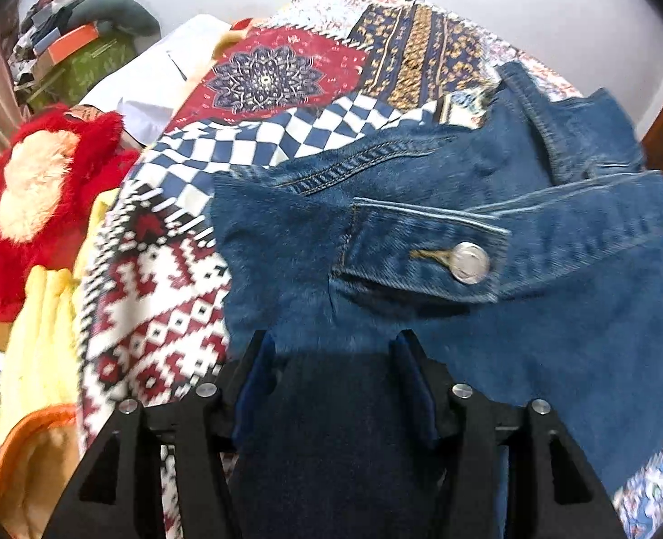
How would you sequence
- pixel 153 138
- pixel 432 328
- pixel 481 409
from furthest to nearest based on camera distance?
1. pixel 153 138
2. pixel 432 328
3. pixel 481 409

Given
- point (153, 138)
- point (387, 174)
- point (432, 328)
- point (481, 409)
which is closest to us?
point (481, 409)

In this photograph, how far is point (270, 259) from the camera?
0.409ft

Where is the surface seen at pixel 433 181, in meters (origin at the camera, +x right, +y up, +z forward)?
(0.055, 0.047, 0.137)

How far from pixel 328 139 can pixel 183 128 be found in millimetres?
113

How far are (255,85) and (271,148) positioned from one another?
0.150m

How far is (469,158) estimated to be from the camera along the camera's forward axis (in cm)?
14.4

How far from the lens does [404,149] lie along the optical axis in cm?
14.8

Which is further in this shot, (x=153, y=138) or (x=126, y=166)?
(x=153, y=138)

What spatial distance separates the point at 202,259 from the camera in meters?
0.140

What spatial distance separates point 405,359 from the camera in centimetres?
9.7

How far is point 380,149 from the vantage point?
149 mm

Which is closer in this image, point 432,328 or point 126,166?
point 432,328

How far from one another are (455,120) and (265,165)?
143mm

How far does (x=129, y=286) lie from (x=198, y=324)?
0.041m

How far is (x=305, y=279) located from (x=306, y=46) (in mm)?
294

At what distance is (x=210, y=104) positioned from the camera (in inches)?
8.45

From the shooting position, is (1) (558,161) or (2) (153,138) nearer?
(1) (558,161)

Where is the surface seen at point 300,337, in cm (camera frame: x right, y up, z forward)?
(-1.3, -3.0, 12.0)

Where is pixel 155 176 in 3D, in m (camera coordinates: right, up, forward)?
(-0.098, 0.051, 0.127)

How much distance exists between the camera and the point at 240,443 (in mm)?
61

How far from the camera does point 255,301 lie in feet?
0.408
